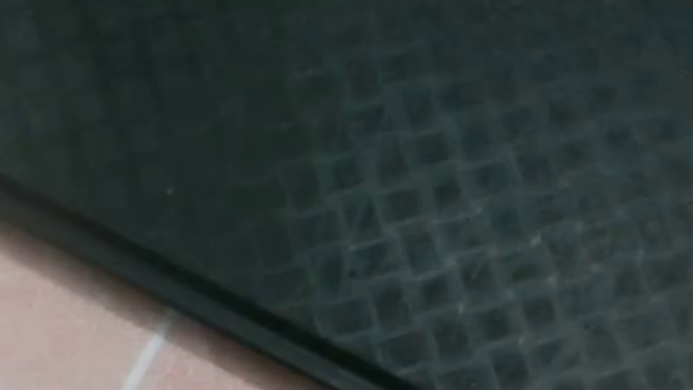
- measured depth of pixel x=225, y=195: 267 mm
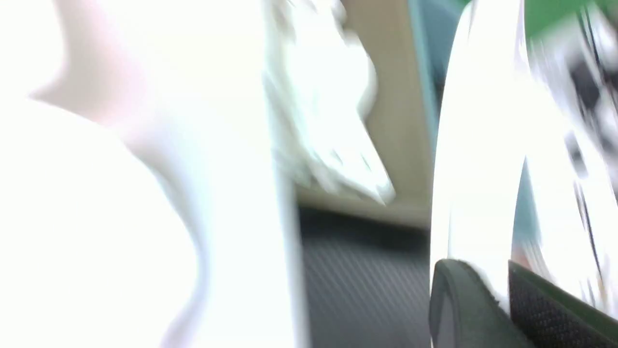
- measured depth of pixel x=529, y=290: 99 mm
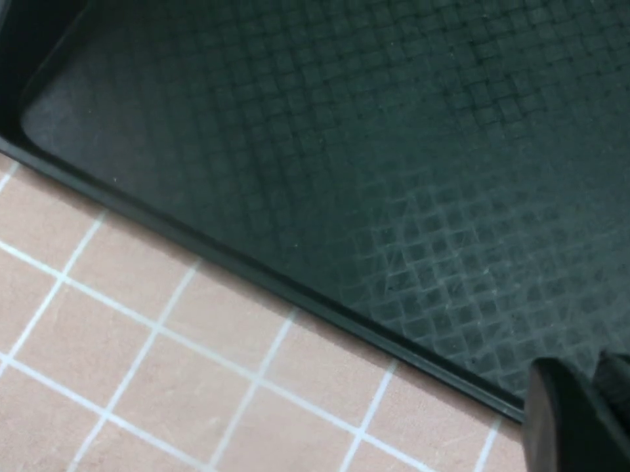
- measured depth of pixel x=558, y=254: 268 mm
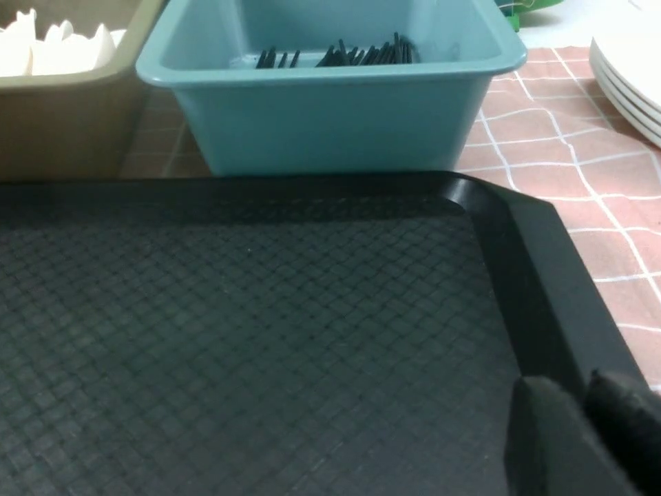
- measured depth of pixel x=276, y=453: 277 mm
